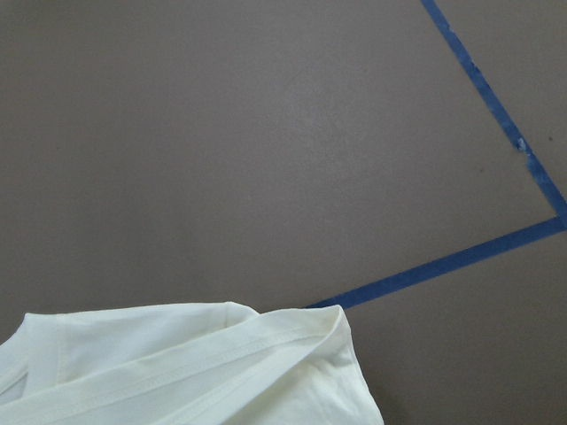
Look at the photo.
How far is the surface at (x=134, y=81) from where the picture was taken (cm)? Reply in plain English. The surface at (x=134, y=81) has a depth from the camera of 34.4 centimeters.
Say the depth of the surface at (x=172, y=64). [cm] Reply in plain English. The z-distance from the camera to the surface at (x=172, y=64) is 34.7 centimeters.
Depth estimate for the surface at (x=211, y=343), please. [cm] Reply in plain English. In camera coordinates, the surface at (x=211, y=343) has a depth of 25.7 centimeters.
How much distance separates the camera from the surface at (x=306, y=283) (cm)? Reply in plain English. Relative to the camera, the surface at (x=306, y=283) sits at a depth of 26.8 centimeters.
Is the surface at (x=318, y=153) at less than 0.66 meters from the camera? yes
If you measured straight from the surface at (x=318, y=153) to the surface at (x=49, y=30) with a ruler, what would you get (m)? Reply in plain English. Straight-line distance, the surface at (x=318, y=153) to the surface at (x=49, y=30): 0.282 meters.
